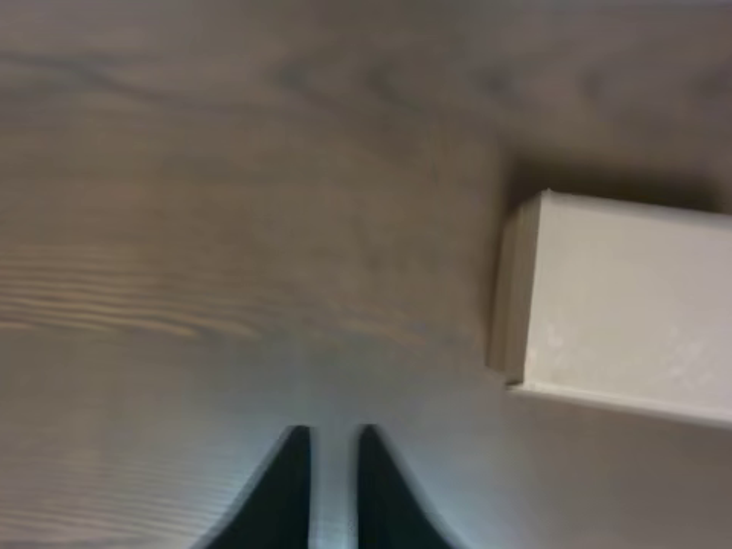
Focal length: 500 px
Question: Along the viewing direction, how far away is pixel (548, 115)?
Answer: roughly 18.8 inches

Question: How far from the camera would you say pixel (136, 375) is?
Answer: roughly 17.4 inches

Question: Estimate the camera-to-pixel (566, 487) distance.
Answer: roughly 17.3 inches

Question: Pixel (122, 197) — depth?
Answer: roughly 18.1 inches

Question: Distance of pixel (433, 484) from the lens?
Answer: roughly 17.2 inches

